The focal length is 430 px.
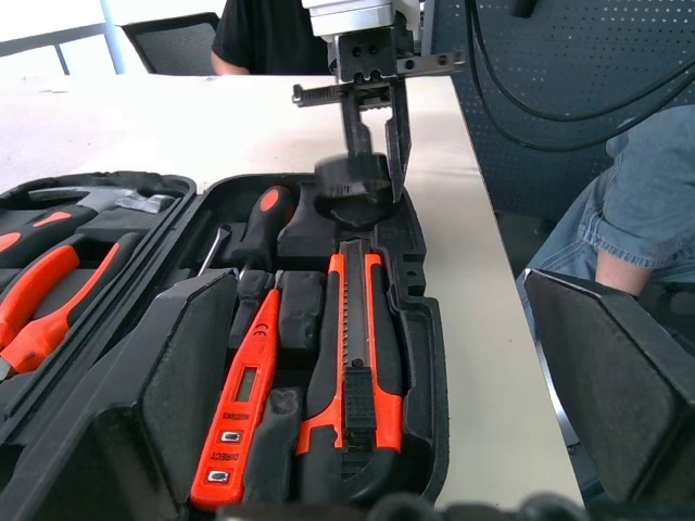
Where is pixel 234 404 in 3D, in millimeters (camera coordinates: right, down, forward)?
(-43, 54, 164)

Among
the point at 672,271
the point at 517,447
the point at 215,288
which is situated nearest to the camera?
the point at 215,288

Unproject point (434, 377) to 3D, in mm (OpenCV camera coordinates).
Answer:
(34, 43, 162)

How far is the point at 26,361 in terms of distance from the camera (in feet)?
0.595

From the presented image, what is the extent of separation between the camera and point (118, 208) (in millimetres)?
293

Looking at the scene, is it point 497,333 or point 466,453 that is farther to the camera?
point 497,333

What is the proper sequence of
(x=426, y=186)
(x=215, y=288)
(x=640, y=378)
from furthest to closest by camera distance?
(x=426, y=186) → (x=215, y=288) → (x=640, y=378)

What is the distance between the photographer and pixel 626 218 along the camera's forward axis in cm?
67.8

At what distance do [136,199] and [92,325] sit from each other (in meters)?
0.139

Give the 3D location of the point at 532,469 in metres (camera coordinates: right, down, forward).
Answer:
(0.072, 0.080, 0.164)

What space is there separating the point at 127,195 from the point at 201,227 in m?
0.079

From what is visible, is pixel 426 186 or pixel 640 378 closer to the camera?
pixel 640 378

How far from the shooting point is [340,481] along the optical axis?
5.68 inches

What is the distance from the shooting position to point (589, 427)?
0.076m

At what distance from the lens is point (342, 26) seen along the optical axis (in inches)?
9.02

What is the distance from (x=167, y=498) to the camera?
0.226 ft

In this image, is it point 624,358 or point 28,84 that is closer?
point 624,358

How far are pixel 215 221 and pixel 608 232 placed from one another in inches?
26.27

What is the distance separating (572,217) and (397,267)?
0.685 meters

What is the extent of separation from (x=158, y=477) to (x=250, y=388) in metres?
0.107

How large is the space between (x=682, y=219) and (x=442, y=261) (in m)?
0.570

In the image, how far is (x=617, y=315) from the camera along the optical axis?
0.072 m

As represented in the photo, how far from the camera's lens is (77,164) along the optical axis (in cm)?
43.4
